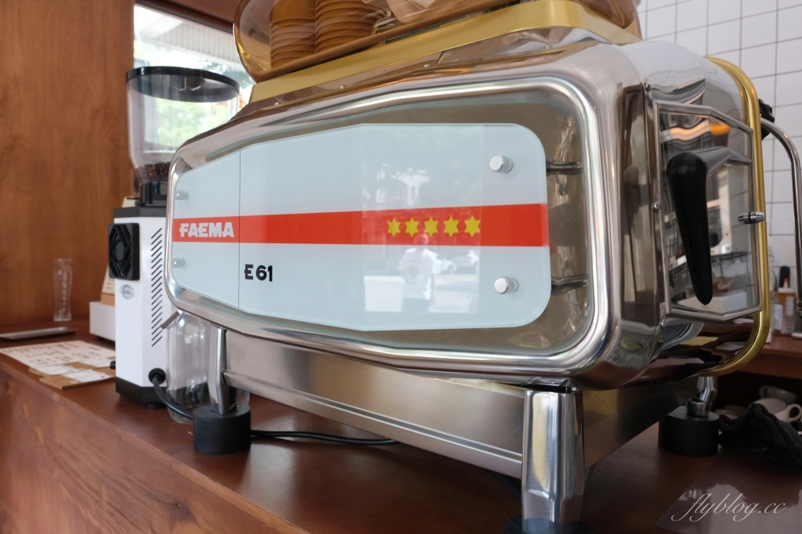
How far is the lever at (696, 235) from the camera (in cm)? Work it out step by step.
Edges: (741, 154), (698, 300)
Real size ~ 11.5 cm
Apparent size = sqrt((741 - 698)**2 + (300 - 154)**2) = 152 px
Focal length ~ 530 px
Distance from the camera = focal length * real size / apparent size = 530 * 11.5 / 152 = 40.1 cm
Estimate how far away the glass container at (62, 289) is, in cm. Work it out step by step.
Edges: (62, 257), (62, 321)
Real size ~ 23.5 cm
Apparent size = 321 - 257 = 64 px
Distance from the camera = focal length * real size / apparent size = 530 * 23.5 / 64 = 194.6 cm
